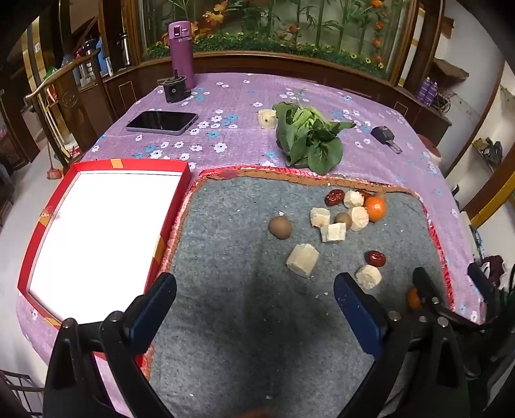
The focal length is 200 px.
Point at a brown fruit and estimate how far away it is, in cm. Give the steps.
Position in the image: (280, 227)
Endpoints: (271, 218), (290, 236)
Size in pixels = √((290 − 271)² + (236 − 218)²) = 26 px
Physical size ≈ 2.9 cm
Distance from the camera = focal length × physical size ÷ size in pixels = 200 × 2.9 ÷ 26 = 22.3 cm
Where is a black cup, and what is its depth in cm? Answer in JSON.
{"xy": [175, 87], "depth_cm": 38.7}
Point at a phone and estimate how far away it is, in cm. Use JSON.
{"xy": [161, 123], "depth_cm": 34.4}
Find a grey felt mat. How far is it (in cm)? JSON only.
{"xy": [225, 289], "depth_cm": 18.6}
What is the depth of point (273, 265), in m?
0.204
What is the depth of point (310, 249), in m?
0.191
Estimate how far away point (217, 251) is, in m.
0.209
